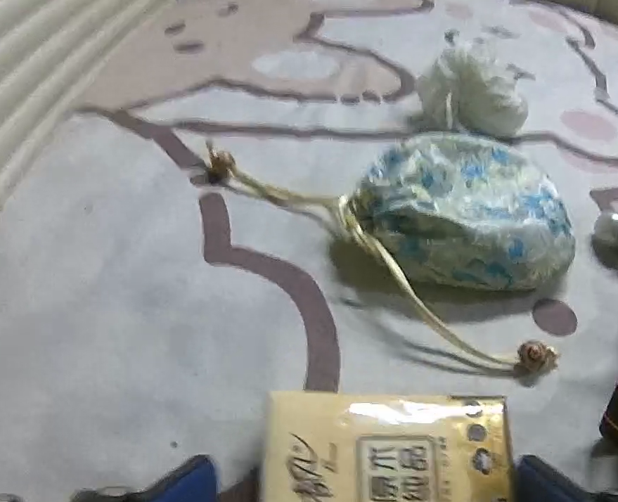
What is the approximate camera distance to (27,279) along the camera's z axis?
21.9 cm

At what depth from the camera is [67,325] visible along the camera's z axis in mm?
199

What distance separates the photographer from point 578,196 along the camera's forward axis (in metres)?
0.27

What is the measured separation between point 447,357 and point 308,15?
356 mm

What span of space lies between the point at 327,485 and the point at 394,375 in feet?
0.24

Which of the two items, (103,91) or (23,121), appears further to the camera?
(103,91)

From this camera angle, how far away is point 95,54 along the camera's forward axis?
37.5cm

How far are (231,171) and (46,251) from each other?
101 millimetres

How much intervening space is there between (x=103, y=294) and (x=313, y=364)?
0.10 metres

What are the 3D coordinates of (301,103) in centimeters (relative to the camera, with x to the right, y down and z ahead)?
(-0.6, -9.3, 31.9)

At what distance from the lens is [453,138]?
0.24m

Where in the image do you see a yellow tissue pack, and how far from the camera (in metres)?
(389,483), 0.115 metres

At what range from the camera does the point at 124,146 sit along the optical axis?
0.949 feet

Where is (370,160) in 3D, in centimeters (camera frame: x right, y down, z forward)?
(3.2, -4.8, 27.5)

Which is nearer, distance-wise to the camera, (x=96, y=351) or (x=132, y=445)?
(x=132, y=445)

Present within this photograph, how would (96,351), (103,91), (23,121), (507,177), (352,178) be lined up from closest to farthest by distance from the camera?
1. (96,351)
2. (507,177)
3. (352,178)
4. (23,121)
5. (103,91)

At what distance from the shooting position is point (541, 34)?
1.509 feet

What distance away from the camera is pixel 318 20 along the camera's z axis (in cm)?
42.7
